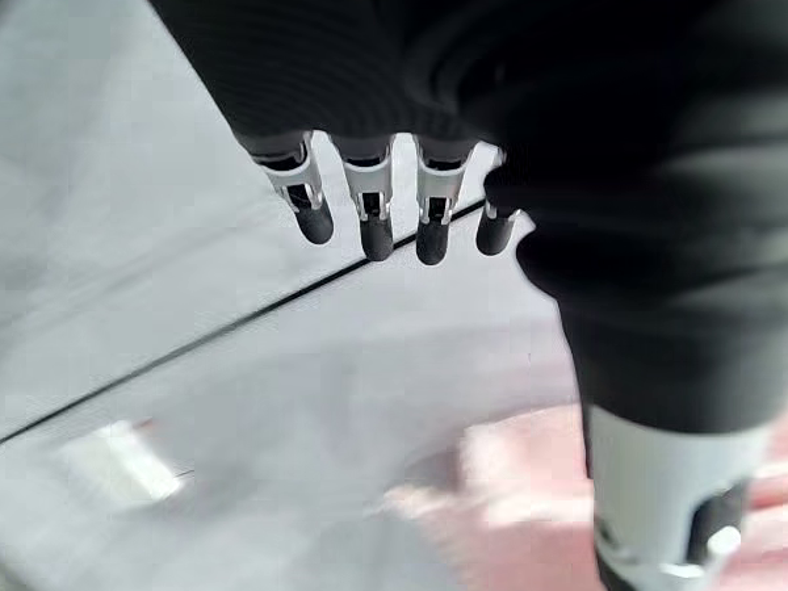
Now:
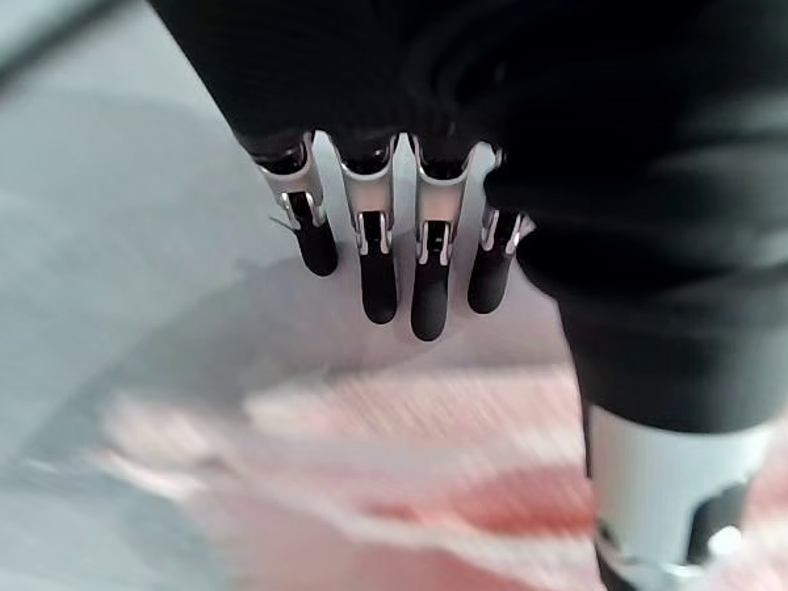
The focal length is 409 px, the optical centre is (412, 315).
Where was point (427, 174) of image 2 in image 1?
on the gripper
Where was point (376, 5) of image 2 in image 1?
on the gripper
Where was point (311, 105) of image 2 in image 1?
on the gripper
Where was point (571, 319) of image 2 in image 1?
on the gripper
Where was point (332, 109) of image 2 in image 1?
on the gripper
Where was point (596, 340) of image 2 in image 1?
on the gripper
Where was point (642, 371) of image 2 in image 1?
on the gripper
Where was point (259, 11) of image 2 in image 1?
on the gripper
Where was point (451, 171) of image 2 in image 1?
on the gripper
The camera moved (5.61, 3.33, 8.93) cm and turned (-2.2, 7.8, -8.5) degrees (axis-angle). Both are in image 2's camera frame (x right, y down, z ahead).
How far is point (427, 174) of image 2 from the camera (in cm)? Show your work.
Same point in image 1: it moves with the camera, so can't triangulate
Depth ≈ 11.4 cm
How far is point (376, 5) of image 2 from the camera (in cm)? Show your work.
Same point in image 1: it moves with the camera, so can't triangulate
Depth ≈ 5.9 cm
